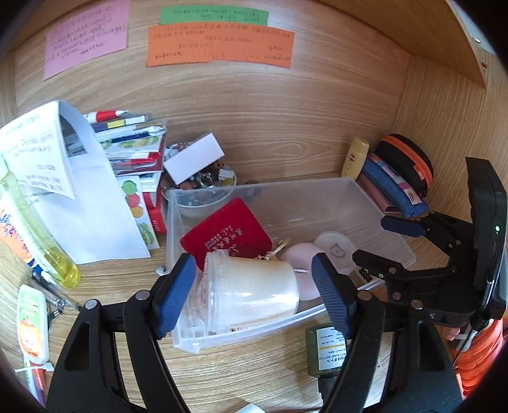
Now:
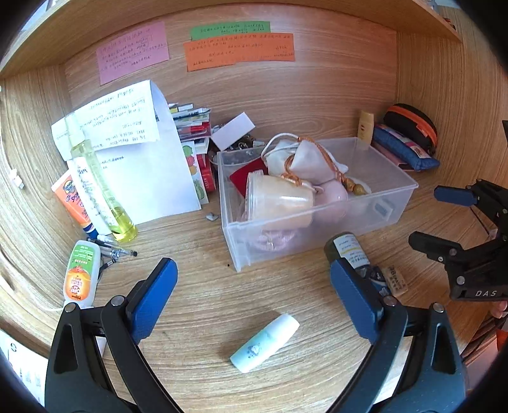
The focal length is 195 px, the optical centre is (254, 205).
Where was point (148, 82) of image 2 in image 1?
[56, 106]
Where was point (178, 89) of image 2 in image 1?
[132, 90]
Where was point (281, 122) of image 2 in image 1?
[258, 143]
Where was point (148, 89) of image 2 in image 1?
[55, 119]
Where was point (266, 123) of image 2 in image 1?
[239, 142]
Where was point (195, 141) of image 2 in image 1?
[141, 176]
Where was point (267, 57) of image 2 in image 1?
[255, 58]
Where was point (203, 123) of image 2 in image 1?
[151, 154]
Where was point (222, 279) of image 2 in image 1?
[179, 359]
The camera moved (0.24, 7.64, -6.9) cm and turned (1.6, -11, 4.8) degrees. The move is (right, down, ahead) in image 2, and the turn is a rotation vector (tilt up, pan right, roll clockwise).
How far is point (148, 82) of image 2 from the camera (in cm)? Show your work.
Same point in image 1: (56, 106)
Lens distortion: too large to triangulate
Depth ≈ 14.3 cm
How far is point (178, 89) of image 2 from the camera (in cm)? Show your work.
Same point in image 1: (132, 90)
Lens distortion: too large to triangulate
Depth ≈ 29.6 cm
